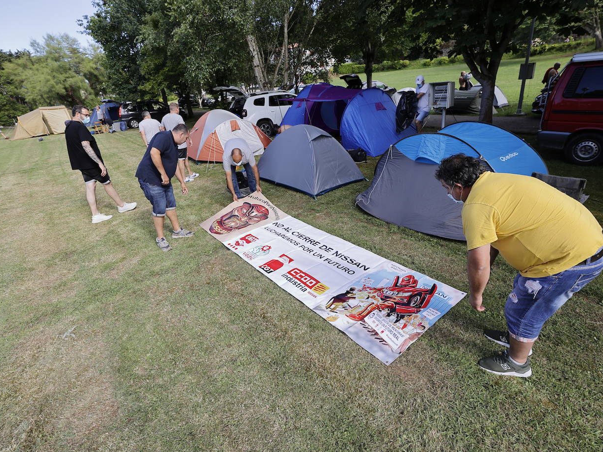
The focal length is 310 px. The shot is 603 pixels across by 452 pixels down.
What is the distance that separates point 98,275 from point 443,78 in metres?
33.6

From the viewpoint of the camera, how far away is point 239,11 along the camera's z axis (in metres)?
12.0

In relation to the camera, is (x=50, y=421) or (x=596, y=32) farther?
(x=596, y=32)

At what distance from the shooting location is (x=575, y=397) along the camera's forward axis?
231 cm

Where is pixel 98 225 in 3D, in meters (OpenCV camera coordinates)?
(-3.96, 0.00, 6.02)

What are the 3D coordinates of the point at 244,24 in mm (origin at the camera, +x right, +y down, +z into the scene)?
(-2226, -7885, 12105)

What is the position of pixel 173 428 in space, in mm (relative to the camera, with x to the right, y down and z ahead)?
(-971, 1534, 2338)

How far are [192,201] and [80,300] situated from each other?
3.41 metres

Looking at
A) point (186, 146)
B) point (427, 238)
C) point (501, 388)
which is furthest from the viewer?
point (186, 146)

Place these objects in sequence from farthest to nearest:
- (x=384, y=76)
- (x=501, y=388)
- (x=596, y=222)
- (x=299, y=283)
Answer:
1. (x=384, y=76)
2. (x=299, y=283)
3. (x=501, y=388)
4. (x=596, y=222)

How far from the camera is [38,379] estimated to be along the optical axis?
9.31ft

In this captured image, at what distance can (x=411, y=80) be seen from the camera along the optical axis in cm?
3261

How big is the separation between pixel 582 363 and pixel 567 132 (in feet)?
20.6

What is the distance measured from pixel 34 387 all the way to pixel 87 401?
0.61 metres

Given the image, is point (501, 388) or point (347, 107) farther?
point (347, 107)

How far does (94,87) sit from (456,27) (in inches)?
1802

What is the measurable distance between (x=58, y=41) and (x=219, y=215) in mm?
49223

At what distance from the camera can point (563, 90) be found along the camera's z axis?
6459 mm

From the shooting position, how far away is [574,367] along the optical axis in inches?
99.1

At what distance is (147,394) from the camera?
8.55 ft

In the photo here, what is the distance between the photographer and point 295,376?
2670 mm

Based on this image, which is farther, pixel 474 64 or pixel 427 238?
pixel 474 64

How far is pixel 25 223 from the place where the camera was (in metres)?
6.42
